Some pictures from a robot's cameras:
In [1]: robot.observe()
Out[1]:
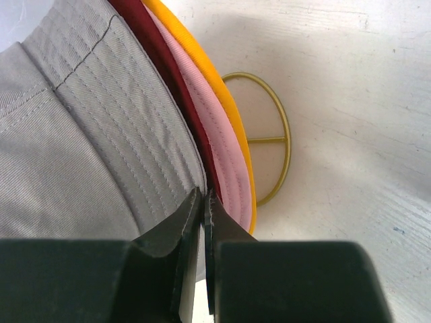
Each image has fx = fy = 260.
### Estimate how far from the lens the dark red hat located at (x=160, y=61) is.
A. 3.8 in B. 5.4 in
B.

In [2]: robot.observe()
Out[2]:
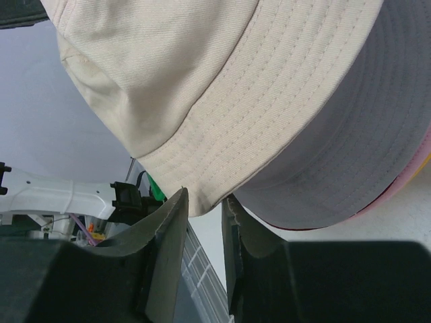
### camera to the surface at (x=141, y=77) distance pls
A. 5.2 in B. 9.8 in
A.

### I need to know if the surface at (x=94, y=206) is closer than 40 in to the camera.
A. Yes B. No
A.

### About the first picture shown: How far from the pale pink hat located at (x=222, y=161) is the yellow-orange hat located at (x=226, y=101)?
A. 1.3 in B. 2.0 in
A.

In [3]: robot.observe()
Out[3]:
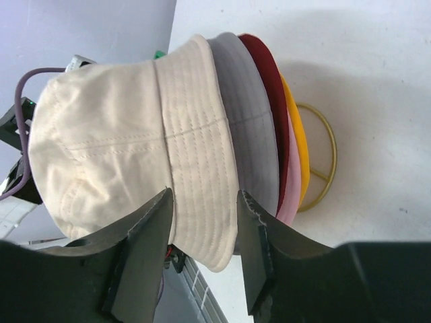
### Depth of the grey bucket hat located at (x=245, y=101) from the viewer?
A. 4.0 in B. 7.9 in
B.

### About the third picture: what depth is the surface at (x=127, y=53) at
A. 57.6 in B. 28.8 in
B.

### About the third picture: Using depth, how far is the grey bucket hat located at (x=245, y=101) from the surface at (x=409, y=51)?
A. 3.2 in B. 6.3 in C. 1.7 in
B.

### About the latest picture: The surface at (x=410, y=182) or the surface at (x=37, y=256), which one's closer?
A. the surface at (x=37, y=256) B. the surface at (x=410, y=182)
A.

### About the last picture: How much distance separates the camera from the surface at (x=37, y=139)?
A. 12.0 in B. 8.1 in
B.

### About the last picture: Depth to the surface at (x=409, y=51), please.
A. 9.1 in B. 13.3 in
A.

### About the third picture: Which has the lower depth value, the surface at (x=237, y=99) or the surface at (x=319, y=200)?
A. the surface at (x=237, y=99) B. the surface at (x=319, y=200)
A.

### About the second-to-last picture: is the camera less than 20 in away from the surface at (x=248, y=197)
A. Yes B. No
A.

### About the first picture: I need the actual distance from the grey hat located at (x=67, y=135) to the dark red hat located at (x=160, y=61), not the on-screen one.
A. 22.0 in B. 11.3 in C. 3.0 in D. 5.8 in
C.

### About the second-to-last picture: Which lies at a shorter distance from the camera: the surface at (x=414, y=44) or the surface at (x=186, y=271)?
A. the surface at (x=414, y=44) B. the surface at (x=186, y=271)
A.

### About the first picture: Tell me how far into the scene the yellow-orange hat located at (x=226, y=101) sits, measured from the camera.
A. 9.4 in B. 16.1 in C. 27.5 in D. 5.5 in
D.

